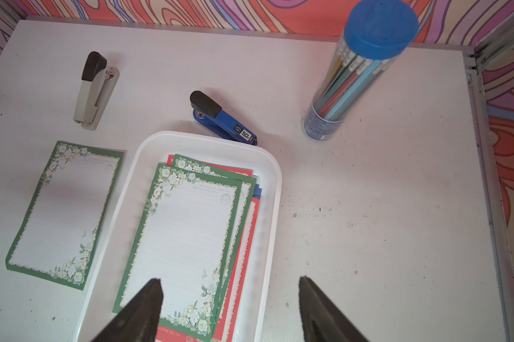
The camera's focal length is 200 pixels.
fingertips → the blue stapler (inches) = 12.6
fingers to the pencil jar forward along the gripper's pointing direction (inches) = 7.5
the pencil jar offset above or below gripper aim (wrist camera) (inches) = up 5.0
